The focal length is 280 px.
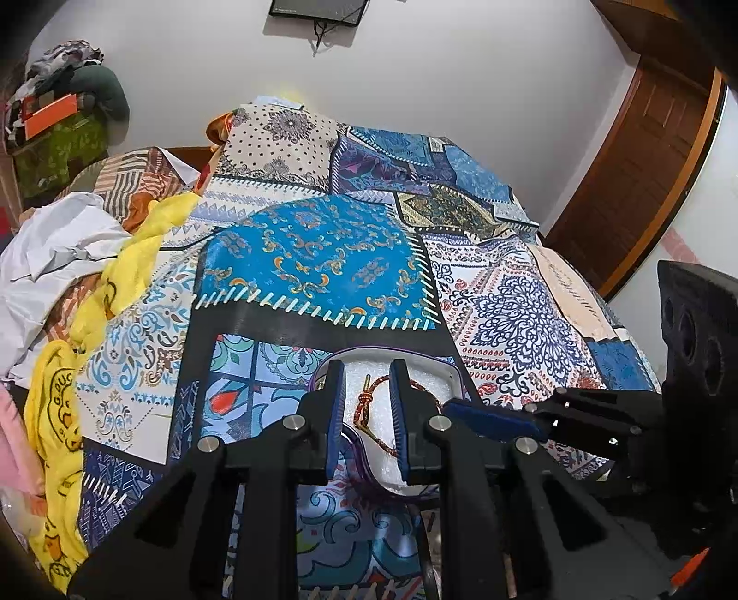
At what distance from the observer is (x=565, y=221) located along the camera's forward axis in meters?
1.81

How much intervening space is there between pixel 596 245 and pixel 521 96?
44.10 inches

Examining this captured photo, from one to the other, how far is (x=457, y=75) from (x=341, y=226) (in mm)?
1411

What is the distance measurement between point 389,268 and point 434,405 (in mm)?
202

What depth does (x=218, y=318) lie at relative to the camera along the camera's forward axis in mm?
189

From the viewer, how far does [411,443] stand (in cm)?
7.4

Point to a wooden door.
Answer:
(646, 162)

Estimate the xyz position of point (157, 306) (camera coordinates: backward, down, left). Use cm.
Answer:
(-18.1, 0.7, 17.1)

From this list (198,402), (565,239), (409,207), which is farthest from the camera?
(565,239)

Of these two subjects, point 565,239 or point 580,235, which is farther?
point 565,239

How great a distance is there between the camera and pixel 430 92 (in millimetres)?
1165

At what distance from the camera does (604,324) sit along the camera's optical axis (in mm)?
320

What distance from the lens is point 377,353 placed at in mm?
187

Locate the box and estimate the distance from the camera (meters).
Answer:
(441, 386), 0.181 meters

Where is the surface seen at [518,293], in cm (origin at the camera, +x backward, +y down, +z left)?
(-26.4, -0.4, -15.3)

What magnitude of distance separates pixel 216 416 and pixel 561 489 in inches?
6.88

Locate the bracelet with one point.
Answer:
(365, 399)

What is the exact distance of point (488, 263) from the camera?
0.33m

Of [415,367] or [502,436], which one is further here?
[415,367]

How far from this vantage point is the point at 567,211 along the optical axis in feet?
5.86
